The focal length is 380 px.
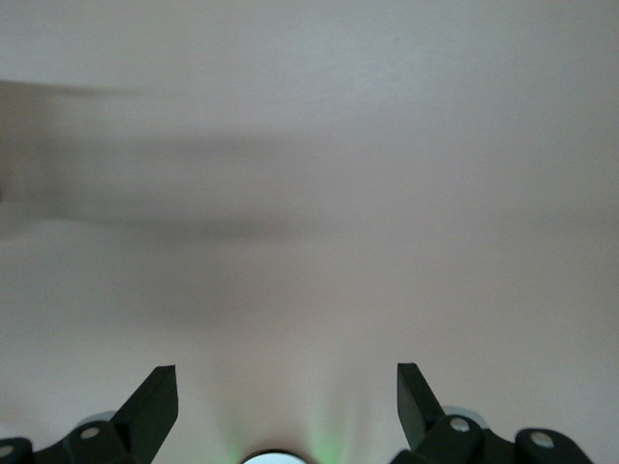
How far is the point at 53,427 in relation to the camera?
0.63 metres

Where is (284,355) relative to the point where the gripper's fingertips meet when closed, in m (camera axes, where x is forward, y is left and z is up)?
(0.434, 0.033, -0.135)

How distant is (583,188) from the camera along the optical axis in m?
0.52

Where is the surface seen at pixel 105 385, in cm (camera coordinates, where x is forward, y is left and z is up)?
(60.4, 33.6, -24.7)

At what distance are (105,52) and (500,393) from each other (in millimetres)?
783

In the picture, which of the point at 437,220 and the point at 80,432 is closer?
the point at 80,432

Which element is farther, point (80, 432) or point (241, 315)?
point (241, 315)

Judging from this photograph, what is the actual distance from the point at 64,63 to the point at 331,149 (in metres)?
0.34

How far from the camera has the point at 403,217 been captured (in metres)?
0.53

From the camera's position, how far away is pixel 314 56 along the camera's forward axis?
0.45 m

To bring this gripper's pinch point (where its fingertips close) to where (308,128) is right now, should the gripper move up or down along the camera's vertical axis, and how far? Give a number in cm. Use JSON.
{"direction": "up", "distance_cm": 19.5}

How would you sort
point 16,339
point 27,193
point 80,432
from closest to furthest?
1. point 80,432
2. point 27,193
3. point 16,339

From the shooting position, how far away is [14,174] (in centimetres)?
48.5

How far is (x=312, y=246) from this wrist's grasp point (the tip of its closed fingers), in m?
0.38

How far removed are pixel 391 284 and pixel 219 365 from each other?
30.4 centimetres

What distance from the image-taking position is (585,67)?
46.8 cm

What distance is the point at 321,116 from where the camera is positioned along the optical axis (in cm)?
47.6

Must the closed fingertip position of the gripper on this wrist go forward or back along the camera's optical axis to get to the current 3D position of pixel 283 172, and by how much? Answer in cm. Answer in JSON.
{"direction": "forward", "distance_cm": 33.5}

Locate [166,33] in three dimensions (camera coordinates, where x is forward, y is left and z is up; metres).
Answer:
(0.438, 0.171, 0.237)

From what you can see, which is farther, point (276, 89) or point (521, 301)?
point (521, 301)

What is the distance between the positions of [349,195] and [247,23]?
24.6 centimetres

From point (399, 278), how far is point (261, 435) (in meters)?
0.37

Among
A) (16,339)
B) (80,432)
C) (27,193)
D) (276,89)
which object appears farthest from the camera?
(16,339)

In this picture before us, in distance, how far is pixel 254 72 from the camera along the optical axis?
1.498ft

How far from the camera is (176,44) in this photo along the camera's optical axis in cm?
44.3

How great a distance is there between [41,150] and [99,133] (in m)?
0.08

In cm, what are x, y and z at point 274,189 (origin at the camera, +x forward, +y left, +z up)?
(50.6, 5.1, 5.9)
